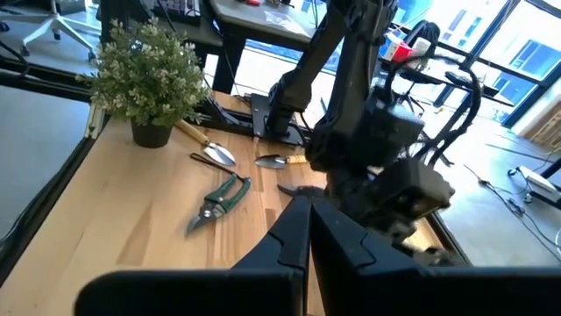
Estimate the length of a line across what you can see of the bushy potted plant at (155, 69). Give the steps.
Physical size ≈ 17.2 cm
Edge pixels: (115, 116), (185, 36)
Apparent size = √((185 − 115)² + (116 − 36)²) = 106 px
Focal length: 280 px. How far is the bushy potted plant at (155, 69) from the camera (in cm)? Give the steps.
Depth = focal length × physical size ÷ apparent size = 280 × 17.2 ÷ 106 = 45.4 cm
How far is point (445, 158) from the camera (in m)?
3.240
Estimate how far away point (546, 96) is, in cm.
440.7
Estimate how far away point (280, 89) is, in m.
0.626
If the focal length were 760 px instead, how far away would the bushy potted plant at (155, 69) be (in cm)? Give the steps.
Depth = focal length × physical size ÷ apparent size = 760 × 17.2 ÷ 106 = 123.3 cm
